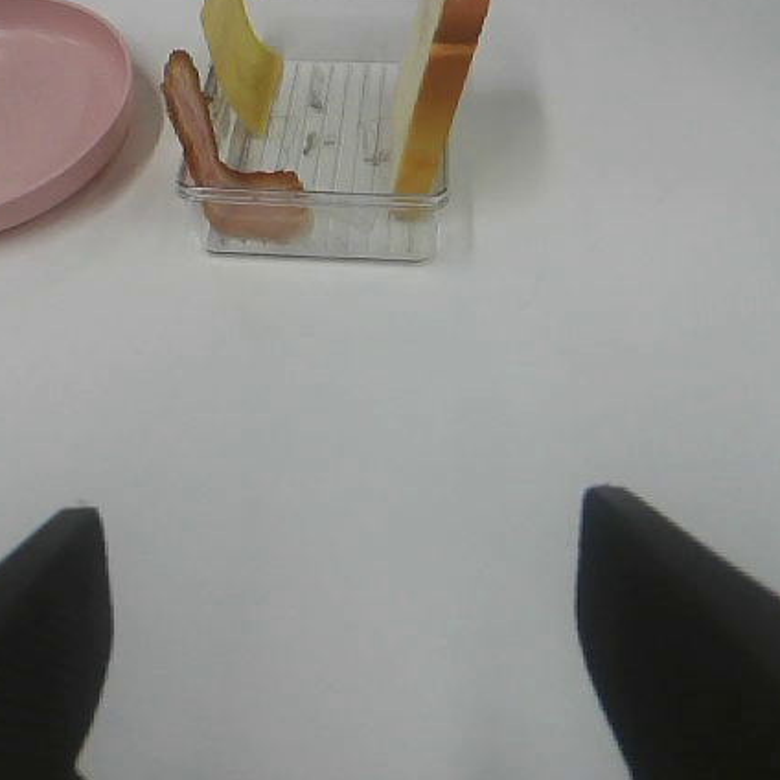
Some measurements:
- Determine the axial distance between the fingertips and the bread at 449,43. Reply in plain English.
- 32.5 centimeters along the approach axis.
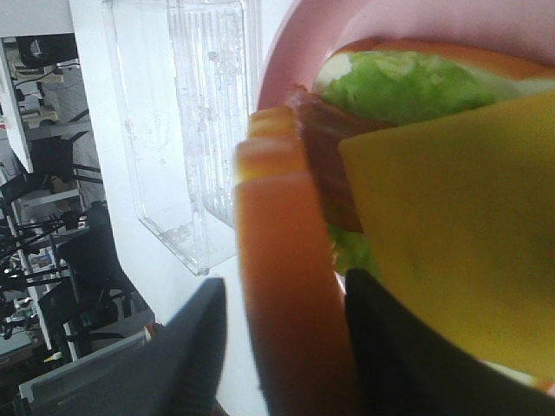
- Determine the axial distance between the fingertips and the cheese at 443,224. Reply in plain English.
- 2.7 centimeters along the approach axis.
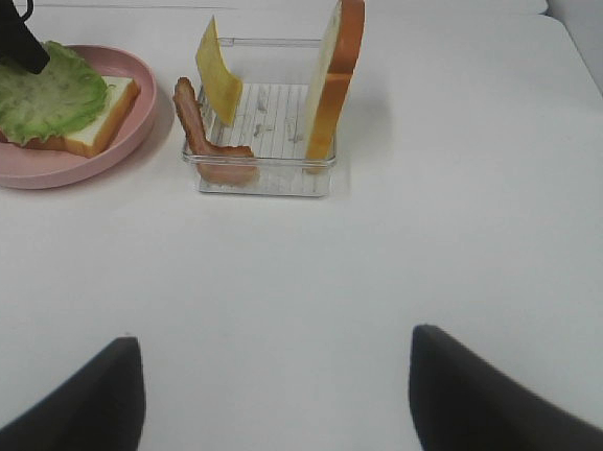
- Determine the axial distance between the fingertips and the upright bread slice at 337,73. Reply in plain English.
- 32.5 centimeters along the approach axis.
